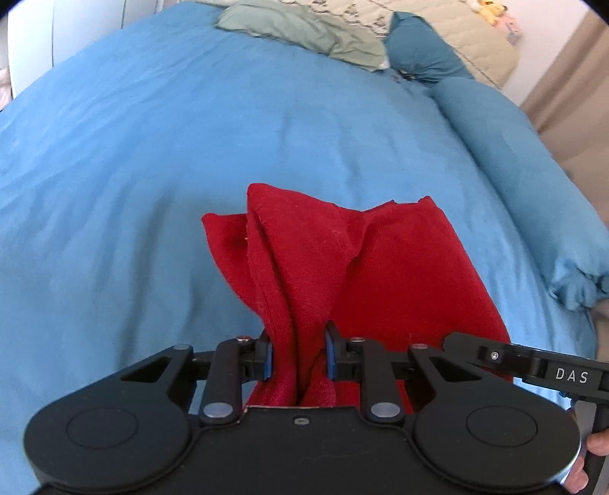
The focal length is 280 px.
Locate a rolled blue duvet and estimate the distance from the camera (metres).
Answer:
(533, 182), 0.507 metres

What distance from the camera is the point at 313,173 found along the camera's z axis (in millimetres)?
384

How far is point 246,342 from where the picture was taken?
0.106 m

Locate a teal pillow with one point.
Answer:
(423, 50)

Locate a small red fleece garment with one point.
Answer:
[342,266]

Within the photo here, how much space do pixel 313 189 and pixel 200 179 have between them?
0.145m

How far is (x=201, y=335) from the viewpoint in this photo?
0.724 feet

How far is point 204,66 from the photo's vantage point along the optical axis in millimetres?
474

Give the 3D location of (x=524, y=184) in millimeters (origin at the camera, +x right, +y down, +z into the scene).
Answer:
(553, -201, 525)

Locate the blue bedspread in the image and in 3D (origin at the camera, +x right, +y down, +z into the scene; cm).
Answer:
[152,171], at (-18.0, -11.1, 28.8)

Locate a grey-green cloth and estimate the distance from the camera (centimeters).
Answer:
(304, 30), 73.9 centimeters

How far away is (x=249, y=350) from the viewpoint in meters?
0.107

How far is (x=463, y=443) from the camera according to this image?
0.045m

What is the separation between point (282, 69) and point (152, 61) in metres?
0.319

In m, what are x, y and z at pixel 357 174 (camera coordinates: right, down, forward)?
(0.085, -0.141, 0.419)

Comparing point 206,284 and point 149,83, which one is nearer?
point 206,284

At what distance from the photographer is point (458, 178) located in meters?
0.568

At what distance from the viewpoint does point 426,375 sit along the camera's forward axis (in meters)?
0.076

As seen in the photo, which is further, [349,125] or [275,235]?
[349,125]

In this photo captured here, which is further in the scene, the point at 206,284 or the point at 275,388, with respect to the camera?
the point at 206,284

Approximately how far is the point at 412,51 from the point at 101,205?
134.5 cm

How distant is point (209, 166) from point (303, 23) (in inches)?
33.46
